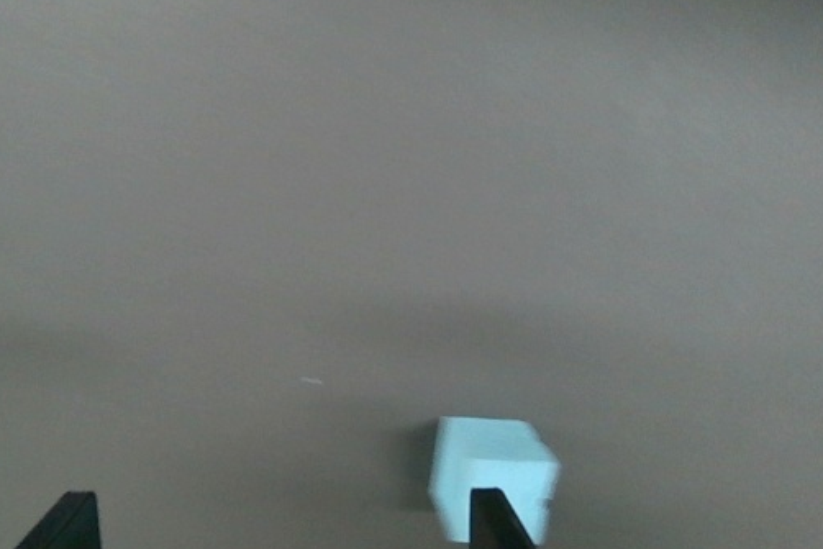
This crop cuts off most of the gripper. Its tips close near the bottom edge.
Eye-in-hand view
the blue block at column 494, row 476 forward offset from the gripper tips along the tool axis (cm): 22.9
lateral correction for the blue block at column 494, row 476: right
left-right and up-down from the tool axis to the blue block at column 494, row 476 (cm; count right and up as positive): [11.5, -7.5]
